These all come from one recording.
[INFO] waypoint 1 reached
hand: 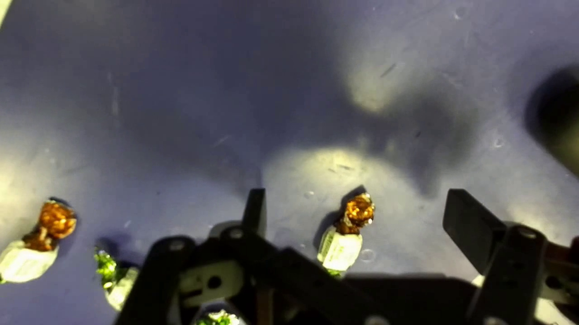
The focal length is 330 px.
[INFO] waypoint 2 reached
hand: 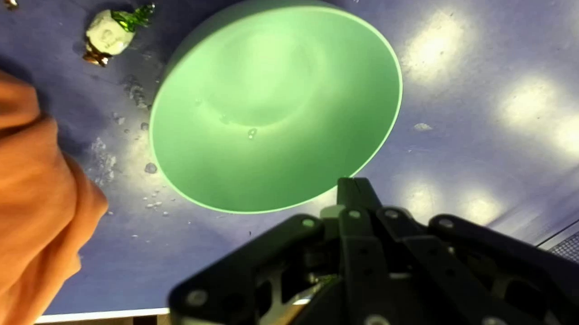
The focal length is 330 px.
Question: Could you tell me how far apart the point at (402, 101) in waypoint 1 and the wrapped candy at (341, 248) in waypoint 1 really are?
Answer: 7.7 cm

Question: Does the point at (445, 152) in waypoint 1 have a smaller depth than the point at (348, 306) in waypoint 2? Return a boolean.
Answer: false

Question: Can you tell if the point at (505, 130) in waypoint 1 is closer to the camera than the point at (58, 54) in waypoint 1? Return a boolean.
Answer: false

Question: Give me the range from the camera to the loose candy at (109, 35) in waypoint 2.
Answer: 19.8 cm

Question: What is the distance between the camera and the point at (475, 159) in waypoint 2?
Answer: 44.9 cm

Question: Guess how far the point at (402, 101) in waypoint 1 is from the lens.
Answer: 15.2 cm

